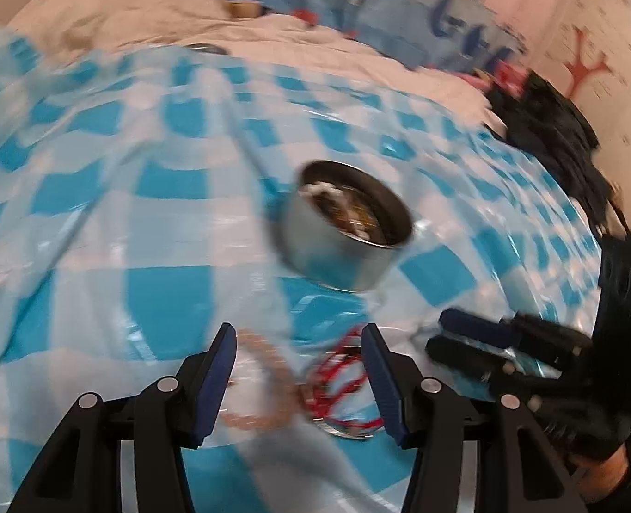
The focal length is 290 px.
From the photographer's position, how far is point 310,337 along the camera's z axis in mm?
174

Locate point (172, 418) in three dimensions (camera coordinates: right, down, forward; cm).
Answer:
(-3.9, 4.5, 6.2)

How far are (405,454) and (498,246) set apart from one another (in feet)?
0.777

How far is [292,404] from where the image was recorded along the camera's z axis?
0.478 ft

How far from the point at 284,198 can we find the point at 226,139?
0.091 metres

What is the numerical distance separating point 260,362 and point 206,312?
0.042 m

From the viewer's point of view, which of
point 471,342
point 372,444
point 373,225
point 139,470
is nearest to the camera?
point 139,470

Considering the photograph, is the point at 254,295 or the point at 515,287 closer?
the point at 254,295

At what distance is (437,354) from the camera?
151 millimetres

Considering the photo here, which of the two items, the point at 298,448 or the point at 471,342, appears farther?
the point at 471,342

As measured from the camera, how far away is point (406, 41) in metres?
0.751

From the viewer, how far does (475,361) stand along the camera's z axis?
0.131m

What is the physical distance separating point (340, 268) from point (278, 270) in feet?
0.137

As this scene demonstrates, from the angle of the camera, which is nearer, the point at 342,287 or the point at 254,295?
the point at 254,295

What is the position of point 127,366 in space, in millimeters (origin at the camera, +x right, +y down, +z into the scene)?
(-103, 61, 123)

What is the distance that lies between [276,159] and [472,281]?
21.7cm

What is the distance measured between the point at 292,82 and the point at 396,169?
27.0 cm

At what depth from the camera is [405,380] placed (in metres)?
0.082

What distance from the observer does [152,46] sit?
29.7cm

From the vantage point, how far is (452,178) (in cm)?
34.0

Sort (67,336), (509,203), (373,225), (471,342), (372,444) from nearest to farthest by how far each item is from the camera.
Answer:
(67,336) < (372,444) < (471,342) < (373,225) < (509,203)

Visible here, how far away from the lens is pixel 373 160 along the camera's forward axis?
342 millimetres

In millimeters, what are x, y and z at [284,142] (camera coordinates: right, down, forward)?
(-31, -122, 287)
